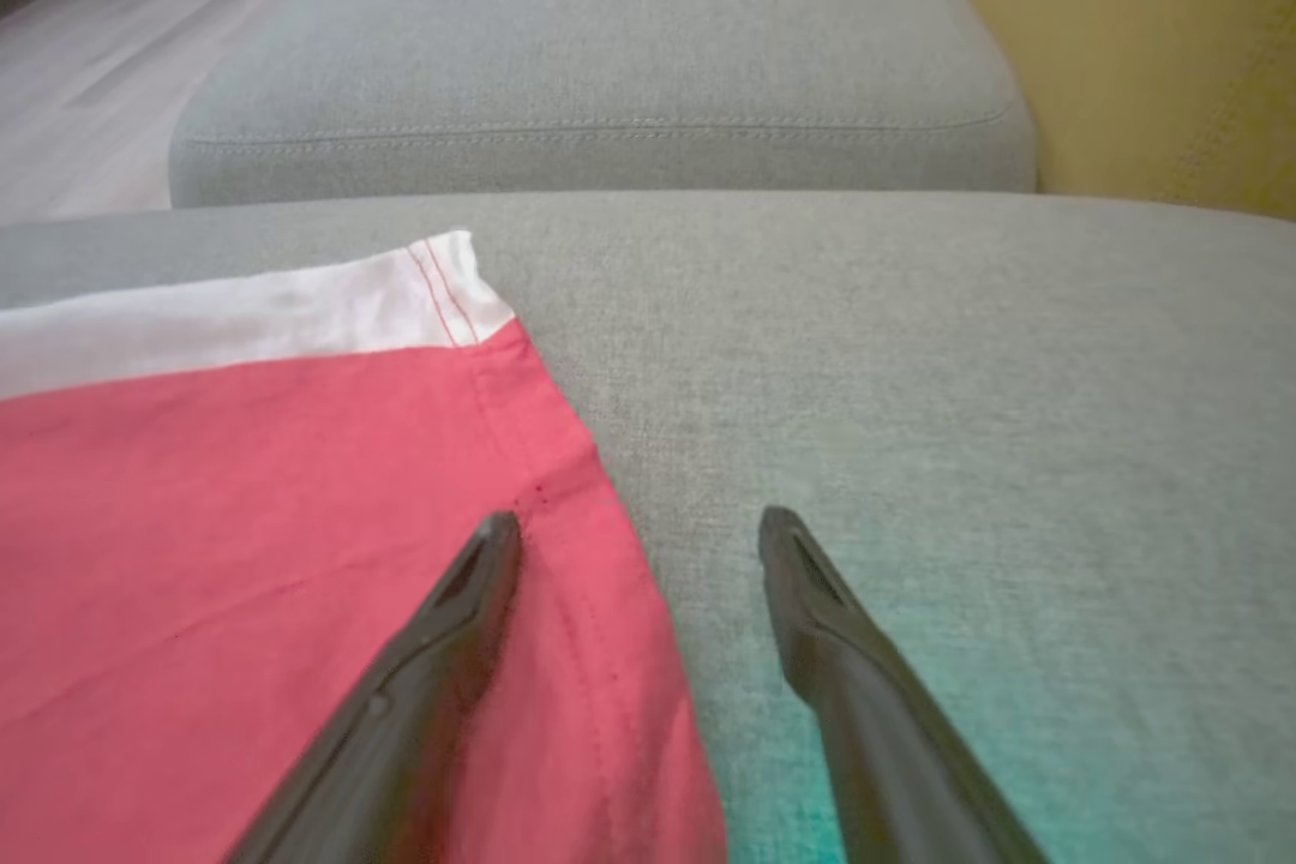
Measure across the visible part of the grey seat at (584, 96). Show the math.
Real size ≈ 50.6 cm
Edge pixels: (189, 104), (1016, 88)
Apparent size = √((1016 − 189)² + (104 − 88)²) = 827 px
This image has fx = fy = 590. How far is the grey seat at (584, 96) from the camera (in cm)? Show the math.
Distance from the camera = focal length × real size / apparent size = 590 × 50.6 / 827 = 36.1 cm
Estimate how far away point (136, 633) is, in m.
0.100
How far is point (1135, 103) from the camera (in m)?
0.298
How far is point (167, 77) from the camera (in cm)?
127.3
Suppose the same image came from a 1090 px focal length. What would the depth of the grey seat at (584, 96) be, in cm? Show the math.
Distance from the camera = focal length × real size / apparent size = 1090 × 50.6 / 827 = 66.7 cm
